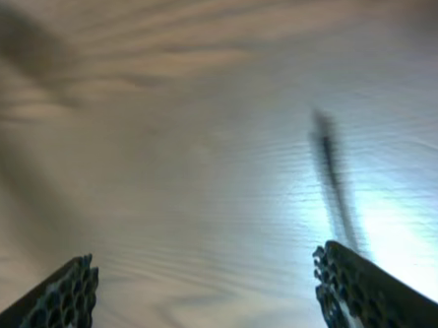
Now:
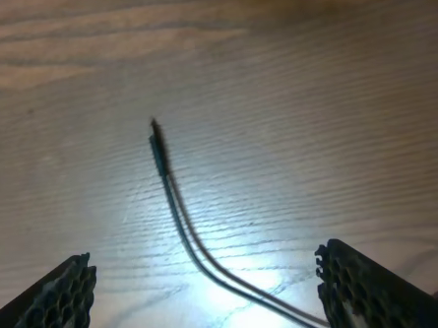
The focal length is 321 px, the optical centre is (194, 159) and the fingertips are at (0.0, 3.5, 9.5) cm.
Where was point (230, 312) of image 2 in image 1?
out of view
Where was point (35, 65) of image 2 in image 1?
[193, 49]
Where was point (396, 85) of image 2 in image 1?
out of view
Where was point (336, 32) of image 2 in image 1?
out of view
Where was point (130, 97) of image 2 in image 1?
[289, 82]
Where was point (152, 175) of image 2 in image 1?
[309, 176]
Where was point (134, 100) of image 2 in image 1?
[294, 87]
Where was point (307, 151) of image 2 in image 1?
out of view
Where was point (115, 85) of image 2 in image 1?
[274, 68]
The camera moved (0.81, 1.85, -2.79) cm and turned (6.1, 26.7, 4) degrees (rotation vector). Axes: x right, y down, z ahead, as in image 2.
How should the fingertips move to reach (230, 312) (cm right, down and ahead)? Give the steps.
In image 1: out of view, so can't triangulate
Estimated depth ≈ 25.6 cm
Right of the camera ≈ 2.9 cm
Down from the camera ≈ 12.4 cm
Offset = (right, down, depth) − fingertips = (2.9, 12.4, 25.6) − (0.0, 3.5, 9.5) = (2.9, 8.9, 16.1) cm
Would the fingertips close on that exact spot? no
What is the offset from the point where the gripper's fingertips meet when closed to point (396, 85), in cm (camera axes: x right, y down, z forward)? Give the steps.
In image 1: out of view, so can't triangulate
Estimated depth ≈ 20.4 cm
Right of the camera ≈ 13.0 cm
Down from the camera ≈ -4.8 cm
Offset = (right, down, depth) − fingertips = (13.0, -4.8, 20.4) − (0.0, 3.5, 9.5) = (13.0, -8.3, 10.9) cm
Would the fingertips close on that exact spot? no
